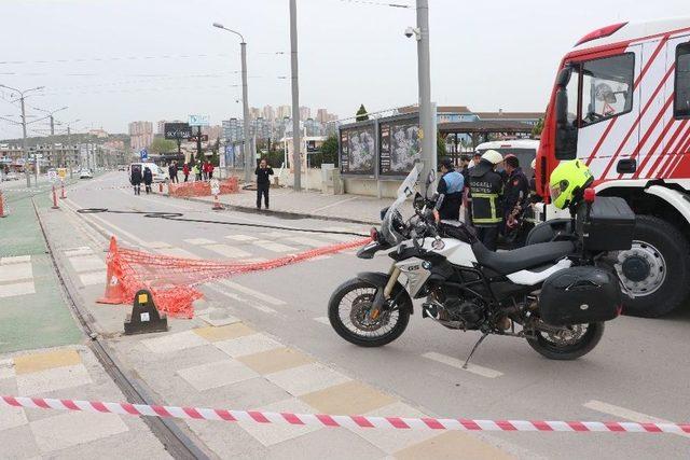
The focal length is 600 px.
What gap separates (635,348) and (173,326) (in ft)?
14.5

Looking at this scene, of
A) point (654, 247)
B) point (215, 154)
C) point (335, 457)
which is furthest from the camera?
point (215, 154)

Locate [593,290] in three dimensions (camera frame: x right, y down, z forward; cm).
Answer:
(178, 43, 430)

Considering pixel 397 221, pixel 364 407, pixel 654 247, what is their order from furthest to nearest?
pixel 654 247 → pixel 397 221 → pixel 364 407

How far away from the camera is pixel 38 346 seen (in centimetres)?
570

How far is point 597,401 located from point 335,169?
2143 centimetres

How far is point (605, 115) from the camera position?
252 inches

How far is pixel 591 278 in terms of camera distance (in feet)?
14.2

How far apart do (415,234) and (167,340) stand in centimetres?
263

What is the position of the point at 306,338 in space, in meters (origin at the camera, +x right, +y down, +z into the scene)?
(-0.37, 1.04, 5.75)

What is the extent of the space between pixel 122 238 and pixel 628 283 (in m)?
10.8

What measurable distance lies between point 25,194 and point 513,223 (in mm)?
36724

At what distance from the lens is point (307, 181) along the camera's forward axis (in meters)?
28.9

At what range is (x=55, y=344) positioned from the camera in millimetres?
5746

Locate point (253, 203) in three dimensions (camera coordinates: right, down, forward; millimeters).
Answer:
(-3689, -1091, 24297)

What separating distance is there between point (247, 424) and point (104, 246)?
360 inches

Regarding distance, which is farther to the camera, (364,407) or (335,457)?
(364,407)

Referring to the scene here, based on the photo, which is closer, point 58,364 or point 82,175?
point 58,364

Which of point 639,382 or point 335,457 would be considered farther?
point 639,382

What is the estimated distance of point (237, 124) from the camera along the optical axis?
220 feet

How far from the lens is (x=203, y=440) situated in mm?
3719

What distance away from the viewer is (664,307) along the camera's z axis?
236 inches

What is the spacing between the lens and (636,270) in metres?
6.14
